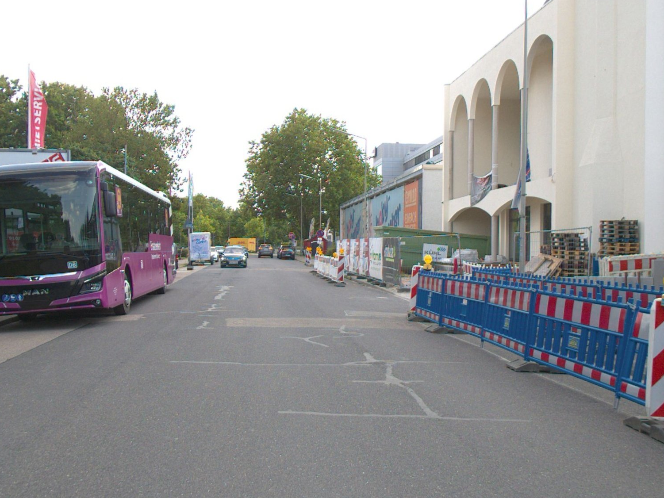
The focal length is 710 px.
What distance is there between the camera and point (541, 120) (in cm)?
3629

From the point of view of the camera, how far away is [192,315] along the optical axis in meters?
15.2

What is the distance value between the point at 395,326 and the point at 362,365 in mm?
4802

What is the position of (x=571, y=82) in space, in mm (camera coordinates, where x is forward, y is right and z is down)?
(29786, 9941, -6591)

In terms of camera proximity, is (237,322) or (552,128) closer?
(237,322)

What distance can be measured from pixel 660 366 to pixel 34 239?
14.0 m

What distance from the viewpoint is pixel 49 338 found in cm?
1206

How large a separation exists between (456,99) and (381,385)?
40057mm

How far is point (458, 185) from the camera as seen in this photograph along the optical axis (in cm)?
4711

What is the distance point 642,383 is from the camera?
7.03 metres

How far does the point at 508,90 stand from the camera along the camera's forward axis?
45430mm

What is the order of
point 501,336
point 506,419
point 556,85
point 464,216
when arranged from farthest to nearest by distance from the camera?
point 464,216 > point 556,85 > point 501,336 > point 506,419

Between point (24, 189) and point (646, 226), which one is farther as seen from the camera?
point (646, 226)

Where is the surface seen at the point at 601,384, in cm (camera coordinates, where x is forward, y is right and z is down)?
(851, 319, 153)

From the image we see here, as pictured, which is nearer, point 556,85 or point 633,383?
point 633,383

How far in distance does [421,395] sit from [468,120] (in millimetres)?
41613

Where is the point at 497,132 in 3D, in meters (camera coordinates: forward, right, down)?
(38.41, 8.84, -5.95)

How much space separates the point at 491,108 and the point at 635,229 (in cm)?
2416

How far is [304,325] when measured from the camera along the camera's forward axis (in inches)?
540

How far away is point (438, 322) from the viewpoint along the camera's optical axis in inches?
557

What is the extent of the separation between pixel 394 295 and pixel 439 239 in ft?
63.1

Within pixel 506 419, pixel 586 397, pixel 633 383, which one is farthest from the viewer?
pixel 586 397

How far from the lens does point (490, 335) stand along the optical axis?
1171 centimetres
